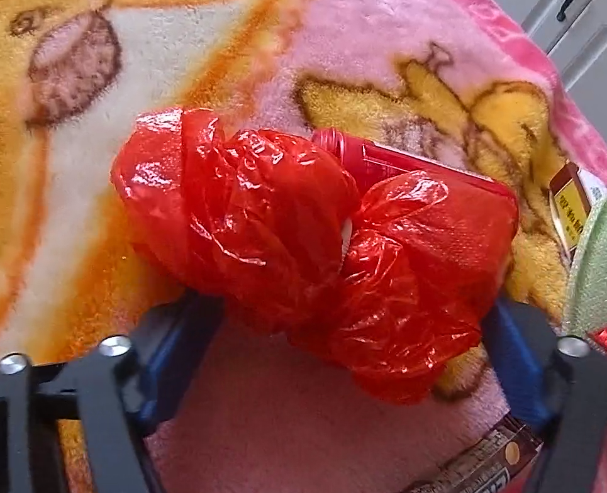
In the comparison between the red plastic bag at pixel (315, 239) and point (94, 309), the closer to the camera is the red plastic bag at pixel (315, 239).
In the comparison between point (408, 43) and point (214, 230), the closer to the camera is point (214, 230).
In the comparison between point (44, 51) and point (280, 268), the closer to the camera is point (280, 268).
In the comparison between point (177, 80) and point (61, 295), the closer to the camera is point (61, 295).
distance from the red plastic bag at pixel (315, 239) to point (44, 51) is roughly 163 mm
The vector from point (94, 309) to point (408, 43) has a length of 239 mm.
